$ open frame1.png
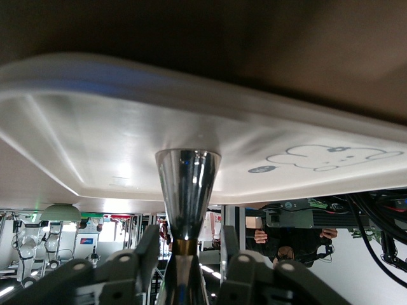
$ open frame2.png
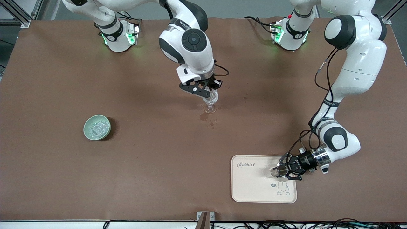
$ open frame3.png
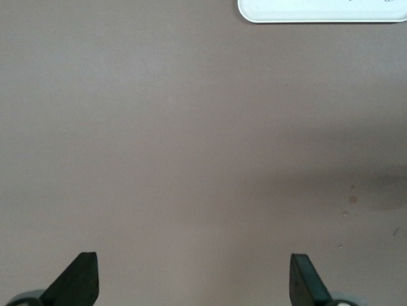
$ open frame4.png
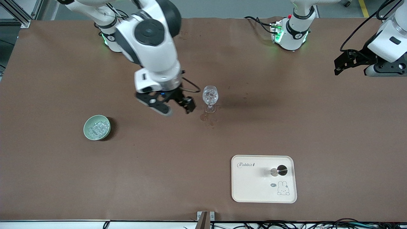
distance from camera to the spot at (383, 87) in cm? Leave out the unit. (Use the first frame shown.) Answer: 7.3
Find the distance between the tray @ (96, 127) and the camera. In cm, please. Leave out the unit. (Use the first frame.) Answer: 10.0
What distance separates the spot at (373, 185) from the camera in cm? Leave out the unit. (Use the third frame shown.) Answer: 60.3
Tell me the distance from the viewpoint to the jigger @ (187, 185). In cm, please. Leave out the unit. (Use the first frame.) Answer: 13.8
